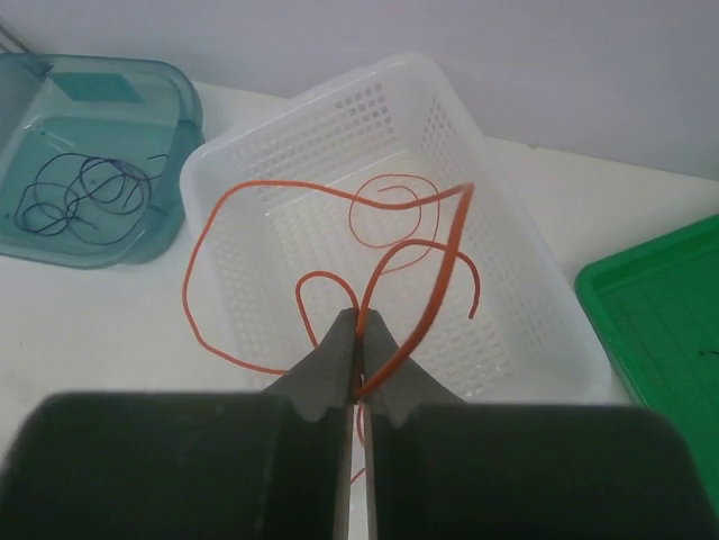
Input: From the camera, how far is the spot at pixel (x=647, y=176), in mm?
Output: Approximately 455 millimetres
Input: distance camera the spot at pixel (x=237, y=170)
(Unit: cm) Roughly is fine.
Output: Approximately 45 centimetres
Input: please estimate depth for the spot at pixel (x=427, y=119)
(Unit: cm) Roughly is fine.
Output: Approximately 44 centimetres
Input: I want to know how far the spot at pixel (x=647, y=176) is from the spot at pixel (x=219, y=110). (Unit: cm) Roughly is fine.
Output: Approximately 52 centimetres
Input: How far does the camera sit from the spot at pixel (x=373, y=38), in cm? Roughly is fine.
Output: Approximately 42 centimetres
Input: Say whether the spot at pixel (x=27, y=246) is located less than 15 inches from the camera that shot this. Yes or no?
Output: No
